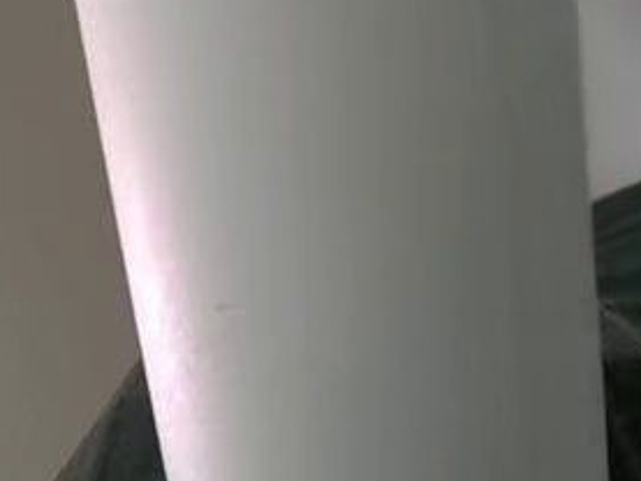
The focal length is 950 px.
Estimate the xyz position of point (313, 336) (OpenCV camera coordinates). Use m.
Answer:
(0.000, 0.006, 0.055)

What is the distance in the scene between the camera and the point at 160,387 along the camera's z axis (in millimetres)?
60

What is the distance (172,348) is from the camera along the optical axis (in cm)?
5.9

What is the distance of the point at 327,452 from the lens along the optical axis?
2.18 inches

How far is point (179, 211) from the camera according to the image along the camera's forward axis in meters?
0.057

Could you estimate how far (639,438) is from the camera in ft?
0.223

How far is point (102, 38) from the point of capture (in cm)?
6.0

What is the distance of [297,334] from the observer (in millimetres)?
56

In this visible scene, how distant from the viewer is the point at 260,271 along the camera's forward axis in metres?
0.056

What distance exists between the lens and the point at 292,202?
0.055 metres
